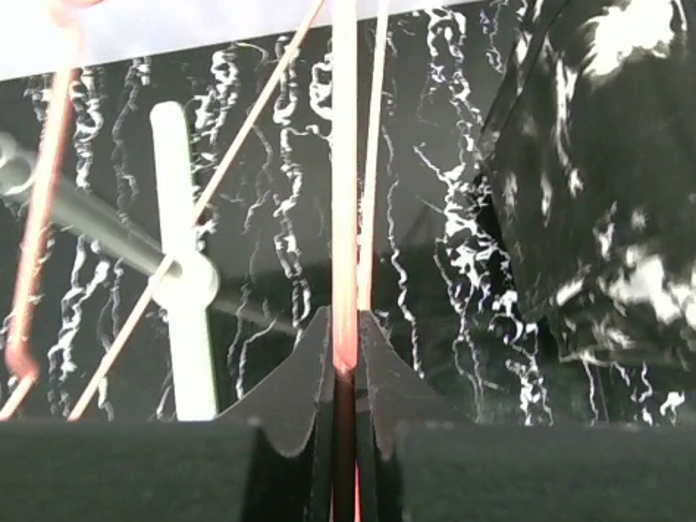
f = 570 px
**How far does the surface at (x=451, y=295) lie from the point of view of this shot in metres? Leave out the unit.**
0.510

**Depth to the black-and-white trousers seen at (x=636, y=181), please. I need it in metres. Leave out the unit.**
0.262

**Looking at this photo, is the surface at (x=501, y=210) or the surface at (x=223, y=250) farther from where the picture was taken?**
surface at (x=223, y=250)

